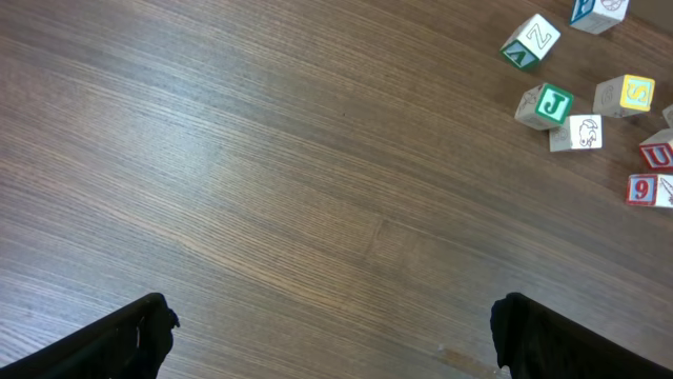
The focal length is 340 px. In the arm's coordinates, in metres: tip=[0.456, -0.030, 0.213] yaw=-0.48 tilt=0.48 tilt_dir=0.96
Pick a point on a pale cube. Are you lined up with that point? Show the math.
Pale cube: at (527, 46)
Where the gripper would land: (318, 230)
Gap right in the picture ≈ 0.183 m
Gap up in the picture ≈ 0.168 m
Picture right, in the arm's axes = (cos(yaw), sin(yaw)) = (cos(-0.48), sin(-0.48)) = (0.887, -0.462)
Picture up, in the arm's axes = (-sin(yaw), cos(yaw)) = (0.462, 0.887)
Move = gap right · picture right + gap up · picture up = 0.183 · (0.887, -0.462) + 0.168 · (0.462, 0.887) = (0.240, 0.064) m
Target = tip + move = (0.456, -0.030) + (0.240, 0.064) = (0.696, 0.034) m
Length of the move = √(0.240² + 0.064²) = 0.248 m
Lined up (within 0.02 m)? 0.248 ≥ 0.02, so no
